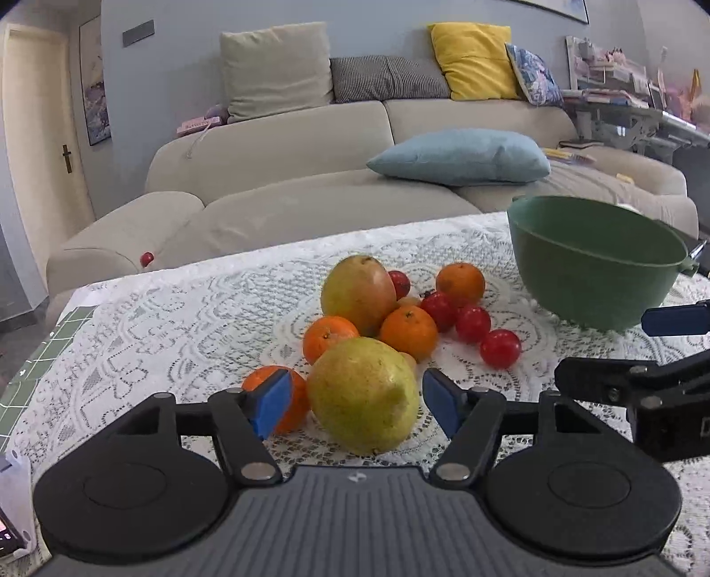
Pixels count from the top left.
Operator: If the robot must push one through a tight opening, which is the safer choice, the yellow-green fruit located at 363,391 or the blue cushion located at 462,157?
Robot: The yellow-green fruit
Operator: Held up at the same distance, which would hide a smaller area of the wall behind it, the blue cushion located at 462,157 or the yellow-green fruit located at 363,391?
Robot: The yellow-green fruit
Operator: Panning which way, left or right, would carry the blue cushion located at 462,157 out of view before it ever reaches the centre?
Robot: Left
